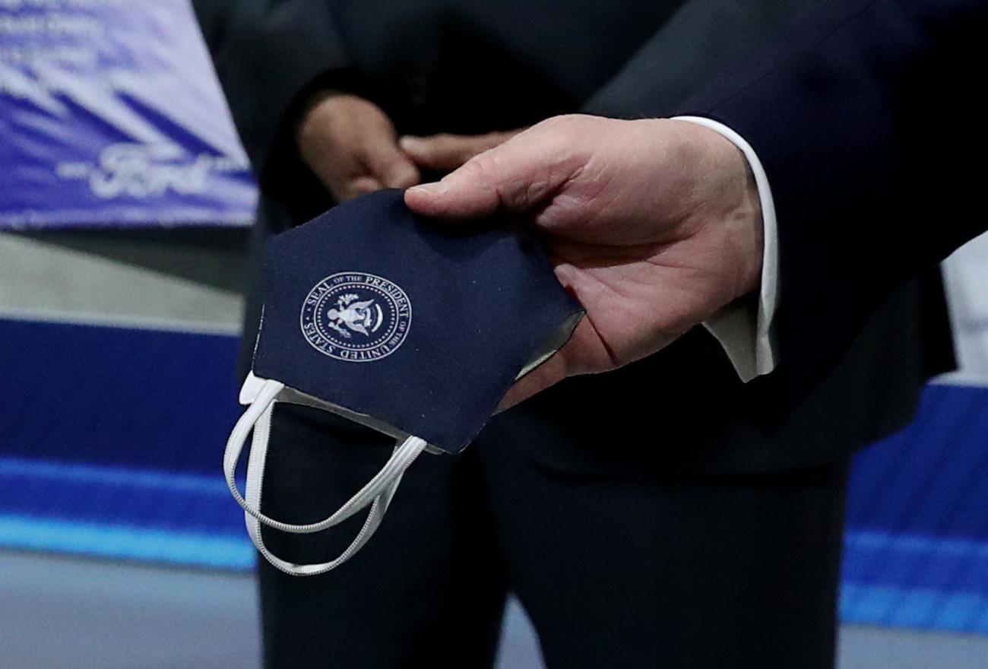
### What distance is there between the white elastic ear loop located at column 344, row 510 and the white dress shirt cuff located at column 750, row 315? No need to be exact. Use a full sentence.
The Euclidean distance from the white elastic ear loop located at column 344, row 510 to the white dress shirt cuff located at column 750, row 315 measures 23 cm.

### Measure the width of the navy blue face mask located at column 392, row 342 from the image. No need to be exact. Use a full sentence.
Side to side, the width of the navy blue face mask located at column 392, row 342 is about 13 cm.

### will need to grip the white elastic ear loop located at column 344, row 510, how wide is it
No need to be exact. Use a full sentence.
Width-wise, the white elastic ear loop located at column 344, row 510 comes in at 7 cm.

